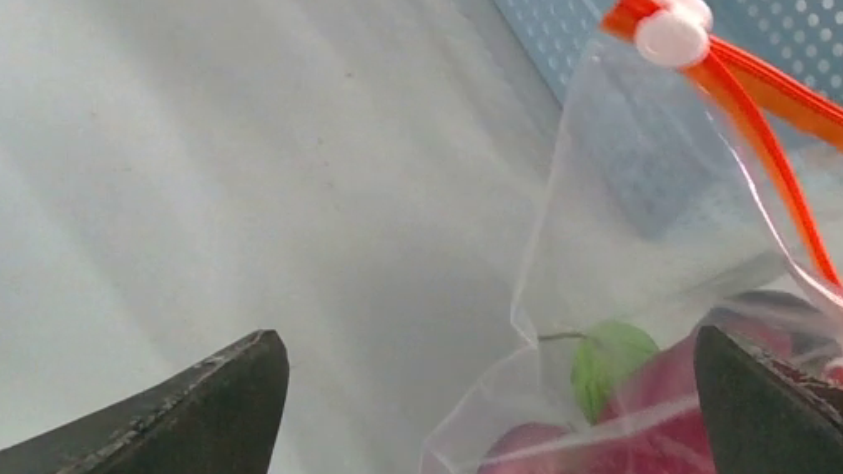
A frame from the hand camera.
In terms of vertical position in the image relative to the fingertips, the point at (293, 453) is further down.
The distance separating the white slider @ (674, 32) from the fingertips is 8.0 cm.
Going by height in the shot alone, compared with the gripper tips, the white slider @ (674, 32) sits higher.
